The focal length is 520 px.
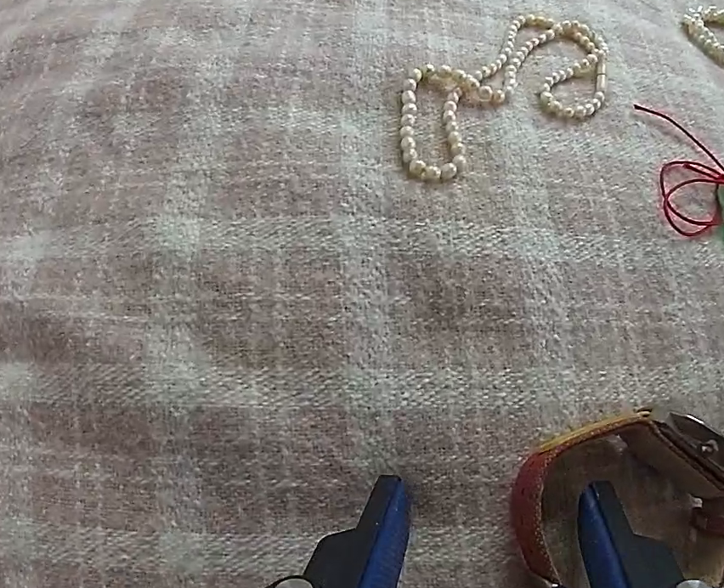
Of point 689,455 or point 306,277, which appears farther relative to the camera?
point 306,277

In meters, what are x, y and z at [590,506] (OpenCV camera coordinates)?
(0.044, 0.042, 0.091)

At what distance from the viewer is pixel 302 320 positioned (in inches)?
5.00

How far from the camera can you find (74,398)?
4.59 inches

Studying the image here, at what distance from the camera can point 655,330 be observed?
0.131 meters

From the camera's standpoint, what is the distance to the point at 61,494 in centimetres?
10.8

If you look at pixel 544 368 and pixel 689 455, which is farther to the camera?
pixel 544 368

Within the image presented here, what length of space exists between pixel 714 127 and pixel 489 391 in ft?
0.479

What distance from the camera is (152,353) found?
4.80 inches

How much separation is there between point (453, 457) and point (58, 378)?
0.103 m

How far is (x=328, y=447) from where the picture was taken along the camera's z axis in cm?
11.7

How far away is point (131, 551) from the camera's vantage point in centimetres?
10.5

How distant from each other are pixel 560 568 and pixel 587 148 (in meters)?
0.127

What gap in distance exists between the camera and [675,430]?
0.101 metres

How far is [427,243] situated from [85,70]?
5.45 inches

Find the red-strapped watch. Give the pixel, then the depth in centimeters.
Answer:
[647, 496], 11.3 centimeters

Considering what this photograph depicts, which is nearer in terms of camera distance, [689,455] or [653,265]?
[689,455]

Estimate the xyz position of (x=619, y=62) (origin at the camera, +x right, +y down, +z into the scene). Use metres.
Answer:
(0.095, -0.095, 0.175)
